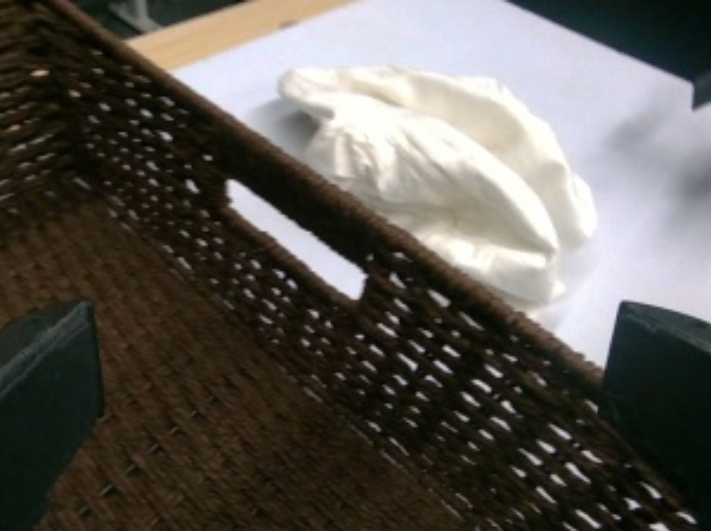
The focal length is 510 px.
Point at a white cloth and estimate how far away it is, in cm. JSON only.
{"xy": [431, 145], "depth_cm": 28.7}
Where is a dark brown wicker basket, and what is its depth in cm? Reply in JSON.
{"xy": [336, 430], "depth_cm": 24.8}
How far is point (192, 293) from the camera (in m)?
0.287
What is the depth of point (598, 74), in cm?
54.3
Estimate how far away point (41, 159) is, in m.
0.311
